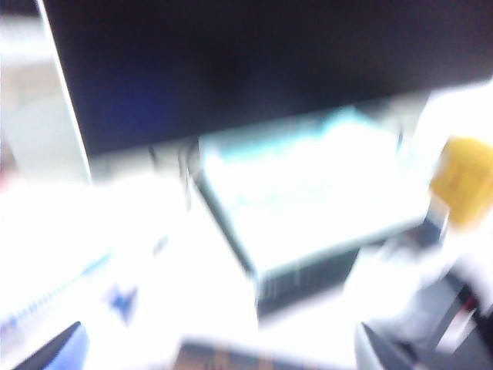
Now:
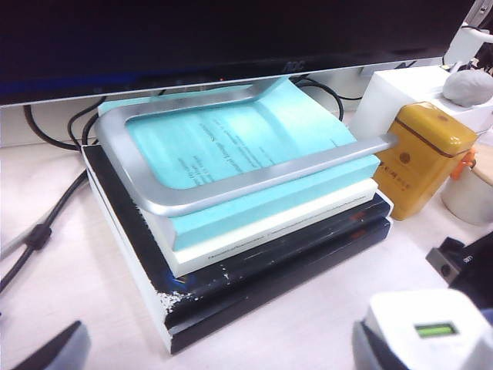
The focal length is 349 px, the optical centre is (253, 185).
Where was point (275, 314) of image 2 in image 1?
[335, 309]
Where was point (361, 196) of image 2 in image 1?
[412, 213]
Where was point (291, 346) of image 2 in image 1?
[349, 335]
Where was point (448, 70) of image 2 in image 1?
out of view
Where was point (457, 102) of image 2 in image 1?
out of view
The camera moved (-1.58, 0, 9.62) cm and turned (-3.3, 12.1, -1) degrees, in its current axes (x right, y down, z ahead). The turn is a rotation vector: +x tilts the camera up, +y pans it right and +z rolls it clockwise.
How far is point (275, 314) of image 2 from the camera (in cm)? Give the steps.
In image 1: (335, 309)
Lens distortion: small
Corrected for the turn = (335, 309) rotated by (3.3, -12.1, 1) degrees = (257, 285)
Parallax in y = 285 - 314 = -29 px
Pixels from centre = 285 - 185 = 100 px
Depth = (focal length * move down - pixels from centre * move ahead) / parallax = (349 * 0 - 100 * 9.62) / (-29) = (0 - 962) / (-29) = -962 / (-29) = 33.2 cm
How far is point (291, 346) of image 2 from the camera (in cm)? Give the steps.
In image 1: (349, 335)
Lens distortion: small
Corrected for the turn = (349, 335) rotated by (3.3, -12.1, 1) degrees = (269, 308)
Parallax in y = 308 - 346 = -38 px
Pixels from centre = 308 - 185 = 123 px
Depth = (focal length * move down - pixels from centre * move ahead) / parallax = (349 * 0 - 123 * 9.62) / (-38) = (0 - 1183.26) / (-38) = -1183.26 / (-38) = 31.1 cm
